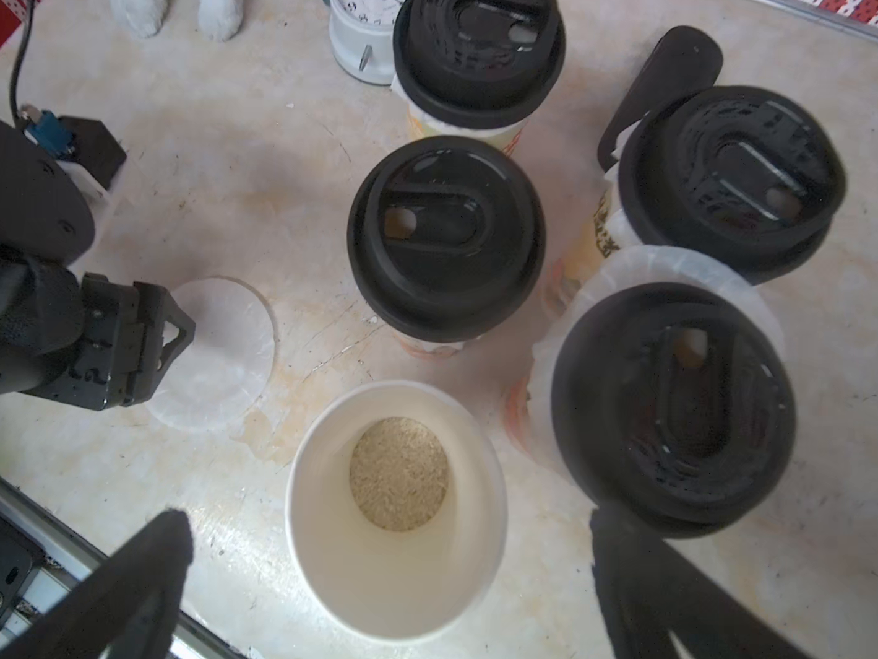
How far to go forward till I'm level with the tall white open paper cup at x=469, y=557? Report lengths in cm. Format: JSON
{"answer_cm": 5.4}
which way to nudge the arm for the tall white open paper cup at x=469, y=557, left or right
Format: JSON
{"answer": "right"}
